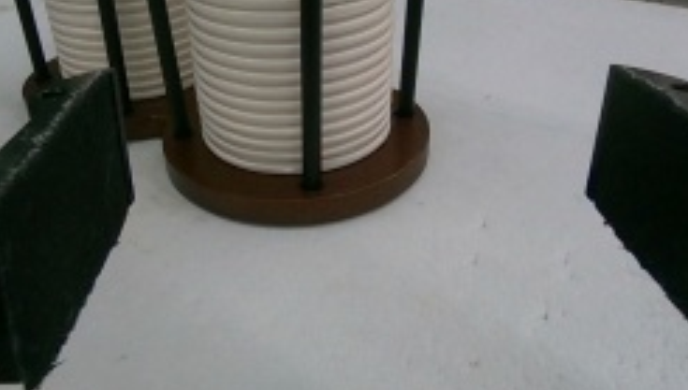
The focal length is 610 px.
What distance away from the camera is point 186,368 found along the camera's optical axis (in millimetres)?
163

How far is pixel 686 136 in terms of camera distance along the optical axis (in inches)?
3.47

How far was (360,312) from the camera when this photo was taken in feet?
0.590

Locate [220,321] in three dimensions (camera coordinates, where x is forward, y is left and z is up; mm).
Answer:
(177, 36, -36)

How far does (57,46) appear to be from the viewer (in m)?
0.267

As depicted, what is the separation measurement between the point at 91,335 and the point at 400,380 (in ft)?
0.283

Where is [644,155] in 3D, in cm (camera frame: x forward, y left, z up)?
(9.8, -4.7, 0.6)

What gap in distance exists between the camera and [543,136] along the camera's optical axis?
10.38 inches

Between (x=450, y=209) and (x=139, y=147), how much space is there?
0.132m

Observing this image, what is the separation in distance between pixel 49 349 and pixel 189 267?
0.117 m

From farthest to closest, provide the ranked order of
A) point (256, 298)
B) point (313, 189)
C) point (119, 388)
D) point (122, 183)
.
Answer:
point (313, 189)
point (256, 298)
point (119, 388)
point (122, 183)

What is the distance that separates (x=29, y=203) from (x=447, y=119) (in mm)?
224

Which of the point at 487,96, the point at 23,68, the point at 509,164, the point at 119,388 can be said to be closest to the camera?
the point at 119,388

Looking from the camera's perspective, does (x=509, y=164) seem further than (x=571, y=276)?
Yes

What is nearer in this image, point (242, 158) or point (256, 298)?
point (256, 298)

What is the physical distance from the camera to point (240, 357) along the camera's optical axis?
0.167 m

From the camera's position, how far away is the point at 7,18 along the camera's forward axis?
0.401m

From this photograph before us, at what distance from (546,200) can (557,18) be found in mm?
200

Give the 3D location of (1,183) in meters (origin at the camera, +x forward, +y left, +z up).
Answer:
(0.068, 0.039, 0.001)

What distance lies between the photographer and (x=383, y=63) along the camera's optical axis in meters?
0.219

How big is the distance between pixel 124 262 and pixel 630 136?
0.506 ft

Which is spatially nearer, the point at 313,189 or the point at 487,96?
the point at 313,189

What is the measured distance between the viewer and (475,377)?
0.162 m
